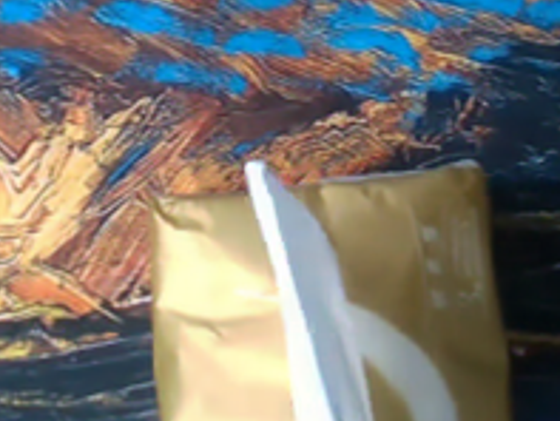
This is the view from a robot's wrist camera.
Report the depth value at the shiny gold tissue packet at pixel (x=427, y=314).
318mm

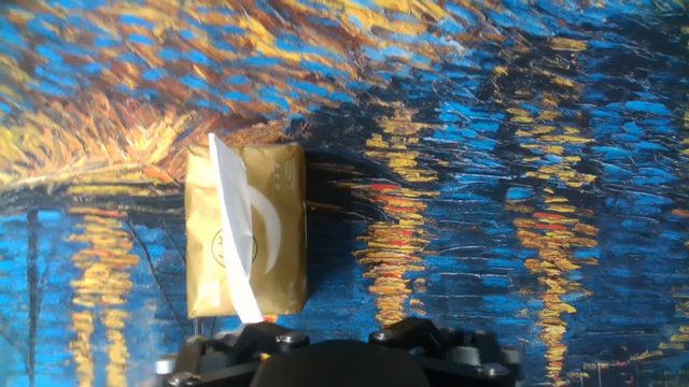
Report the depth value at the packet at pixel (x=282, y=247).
369mm

